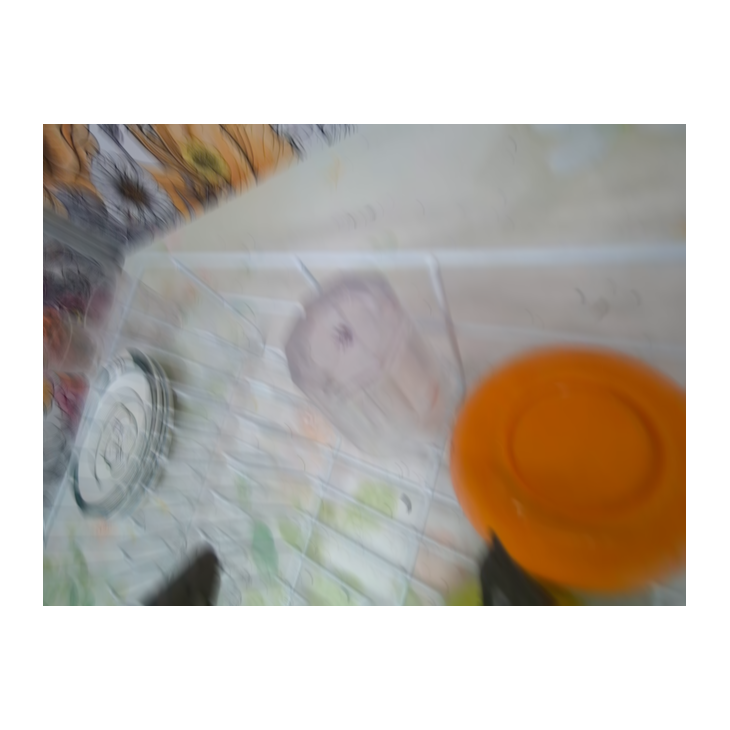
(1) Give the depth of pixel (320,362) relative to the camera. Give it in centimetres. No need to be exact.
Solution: I'd estimate 15 centimeters.
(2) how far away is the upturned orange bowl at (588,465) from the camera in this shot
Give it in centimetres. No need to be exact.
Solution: It's roughly 12 centimeters from the lens.
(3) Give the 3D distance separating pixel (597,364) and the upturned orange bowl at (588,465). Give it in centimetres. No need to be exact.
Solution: About 4 centimeters apart.
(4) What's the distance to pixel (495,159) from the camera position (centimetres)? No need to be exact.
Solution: Approximately 28 centimeters.
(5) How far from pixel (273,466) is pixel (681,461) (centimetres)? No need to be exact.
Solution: 27 centimeters
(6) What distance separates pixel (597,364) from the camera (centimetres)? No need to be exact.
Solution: Looks like 13 centimeters.
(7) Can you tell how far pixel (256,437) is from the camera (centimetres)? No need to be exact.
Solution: It's about 31 centimeters away.
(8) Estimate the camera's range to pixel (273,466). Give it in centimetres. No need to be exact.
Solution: It's roughly 28 centimeters from the lens.
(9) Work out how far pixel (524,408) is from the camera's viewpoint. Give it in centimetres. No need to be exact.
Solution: Close to 13 centimeters.
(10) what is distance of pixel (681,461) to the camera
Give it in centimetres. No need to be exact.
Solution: 11 centimeters, roughly.
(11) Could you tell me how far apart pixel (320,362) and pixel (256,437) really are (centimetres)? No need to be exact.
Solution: Around 19 centimeters.
